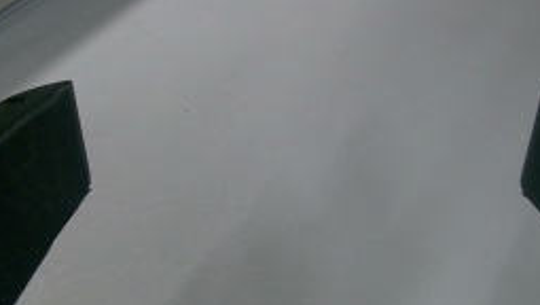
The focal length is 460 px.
Looking at the bare white mat located at column 333, row 70 and the spot at pixel column 382, row 284, the one further back is the bare white mat located at column 333, row 70.
In this image, the depth of the spot at pixel column 128, row 214 is roughly 6.2 inches.
Comparing the spot at pixel column 9, row 200 with the spot at pixel column 331, row 147, the object at greater depth is the spot at pixel column 331, row 147.
From the spot at pixel column 263, row 263 to the bare white mat located at column 333, row 70 it is 3.3 inches.
The spot at pixel column 466, row 49 lies at a distance from the spot at pixel column 128, row 214 of about 5.9 inches.
